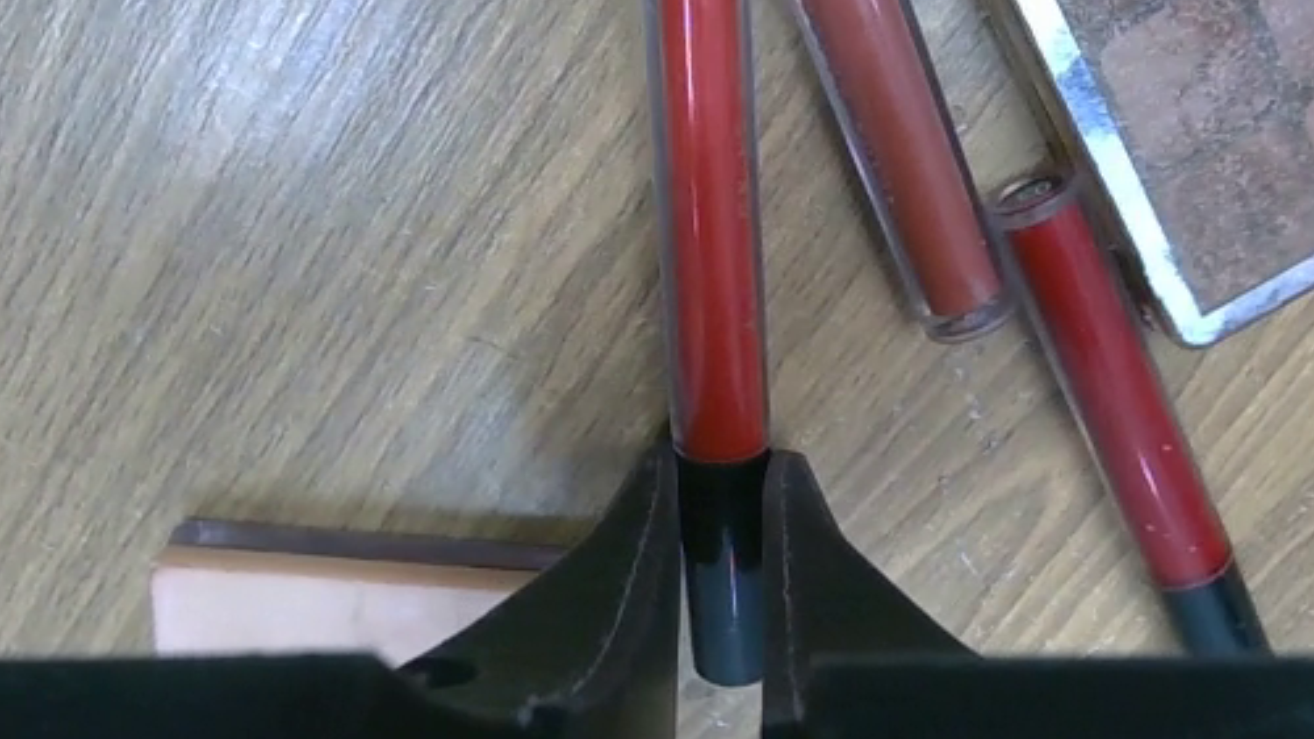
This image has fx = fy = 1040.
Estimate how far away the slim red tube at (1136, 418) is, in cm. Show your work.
Real size ~ 1.2 cm
Opposite edges: (1089, 440), (1168, 404)
Size in the image = sqrt((1168 - 1089)**2 + (440 - 404)**2) = 87 px
Distance from the camera = focal length * real size / size in the image = 1040 * 1.2 / 87 = 14.3 cm
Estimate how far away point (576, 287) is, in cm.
14.2
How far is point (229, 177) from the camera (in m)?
0.132
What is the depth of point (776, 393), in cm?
15.0
